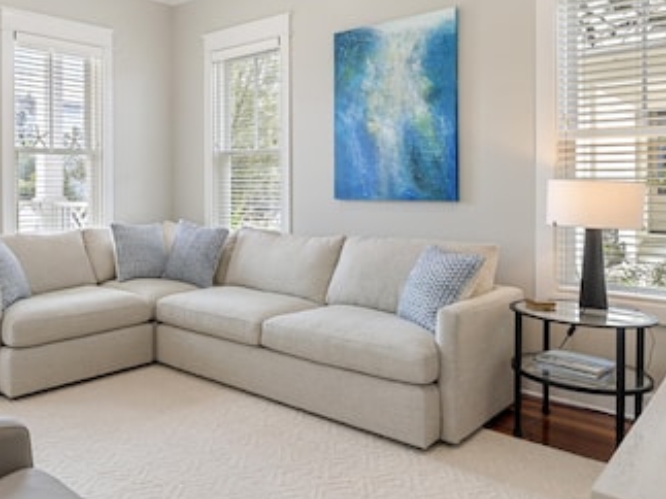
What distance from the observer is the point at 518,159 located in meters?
3.58

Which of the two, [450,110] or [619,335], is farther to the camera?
[450,110]

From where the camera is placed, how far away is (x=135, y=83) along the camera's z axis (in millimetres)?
4896

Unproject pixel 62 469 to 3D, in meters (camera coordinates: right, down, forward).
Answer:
(-1.17, 0.94, 2.51)

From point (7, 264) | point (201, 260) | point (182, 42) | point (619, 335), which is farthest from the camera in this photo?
point (182, 42)

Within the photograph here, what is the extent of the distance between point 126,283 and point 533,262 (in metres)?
2.70

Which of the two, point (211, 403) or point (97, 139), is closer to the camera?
point (211, 403)

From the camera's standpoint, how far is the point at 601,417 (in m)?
3.46

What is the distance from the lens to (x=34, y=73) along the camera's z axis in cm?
418

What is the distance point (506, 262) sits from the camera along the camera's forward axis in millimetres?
3694

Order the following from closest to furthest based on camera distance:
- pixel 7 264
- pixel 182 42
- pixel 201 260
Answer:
pixel 7 264 < pixel 201 260 < pixel 182 42

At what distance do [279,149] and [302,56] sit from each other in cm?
73

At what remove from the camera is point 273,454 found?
2.81 metres

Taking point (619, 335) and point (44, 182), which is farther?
point (44, 182)

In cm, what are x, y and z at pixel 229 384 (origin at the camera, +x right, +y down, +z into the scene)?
(-63, 79, 360)

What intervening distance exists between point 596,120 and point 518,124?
1.25 feet

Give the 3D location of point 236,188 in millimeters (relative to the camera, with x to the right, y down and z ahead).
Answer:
(-839, -522, 4973)

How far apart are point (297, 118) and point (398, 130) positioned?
0.87 m

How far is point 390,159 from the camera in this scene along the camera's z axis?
4004 mm

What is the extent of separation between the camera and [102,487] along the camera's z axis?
7.88ft

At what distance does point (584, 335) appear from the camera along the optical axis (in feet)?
11.5

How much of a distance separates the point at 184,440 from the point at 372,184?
206 cm

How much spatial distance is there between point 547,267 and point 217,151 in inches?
108
